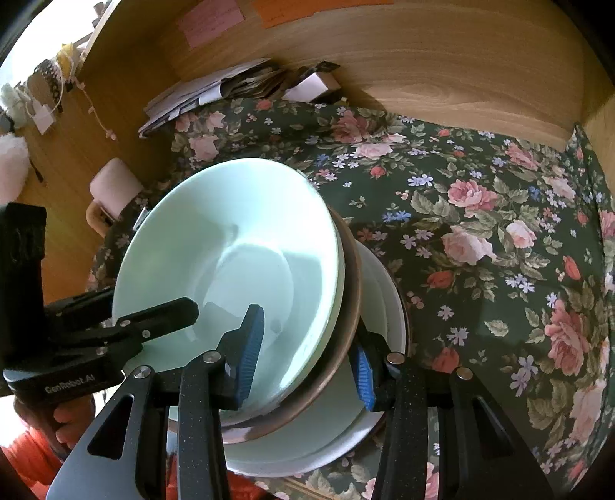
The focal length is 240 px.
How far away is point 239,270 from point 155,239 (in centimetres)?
6.7

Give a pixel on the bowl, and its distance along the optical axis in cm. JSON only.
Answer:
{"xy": [230, 265], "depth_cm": 15.9}

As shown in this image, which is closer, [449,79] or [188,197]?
[188,197]

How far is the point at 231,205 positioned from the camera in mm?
152

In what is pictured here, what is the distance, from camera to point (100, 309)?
13.3 cm

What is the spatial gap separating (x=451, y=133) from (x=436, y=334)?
0.31 m

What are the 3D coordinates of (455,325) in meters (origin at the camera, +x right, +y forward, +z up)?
(0.105, 0.132, -0.048)

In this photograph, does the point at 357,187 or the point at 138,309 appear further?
the point at 357,187

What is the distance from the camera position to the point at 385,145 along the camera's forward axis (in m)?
0.28

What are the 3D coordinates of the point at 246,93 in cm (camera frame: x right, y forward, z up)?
(-7.9, 28.1, 23.5)

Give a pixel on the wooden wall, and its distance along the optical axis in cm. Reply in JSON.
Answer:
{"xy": [441, 77], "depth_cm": 22.7}

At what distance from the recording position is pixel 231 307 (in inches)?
5.71

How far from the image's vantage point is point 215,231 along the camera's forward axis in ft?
0.53

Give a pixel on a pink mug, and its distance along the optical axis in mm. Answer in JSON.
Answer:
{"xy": [112, 192], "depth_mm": 288}

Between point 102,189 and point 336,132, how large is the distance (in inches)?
15.26

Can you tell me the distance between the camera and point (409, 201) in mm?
216

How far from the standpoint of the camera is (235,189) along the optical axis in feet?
0.47

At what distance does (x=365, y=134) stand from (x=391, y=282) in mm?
269

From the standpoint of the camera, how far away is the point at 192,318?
0.14 m

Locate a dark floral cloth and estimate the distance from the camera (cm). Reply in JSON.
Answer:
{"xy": [481, 215], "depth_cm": 17.9}

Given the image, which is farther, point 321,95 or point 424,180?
point 321,95
